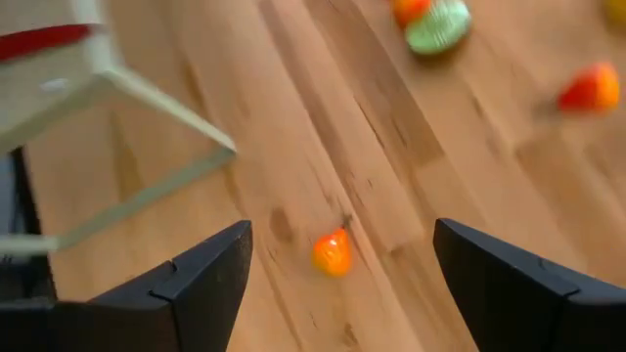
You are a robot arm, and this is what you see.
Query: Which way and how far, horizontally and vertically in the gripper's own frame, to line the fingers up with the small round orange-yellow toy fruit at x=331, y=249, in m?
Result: Left by 0.002 meters and down by 0.082 meters.
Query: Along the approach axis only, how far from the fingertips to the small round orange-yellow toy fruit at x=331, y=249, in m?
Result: Roughly 0.111 meters.
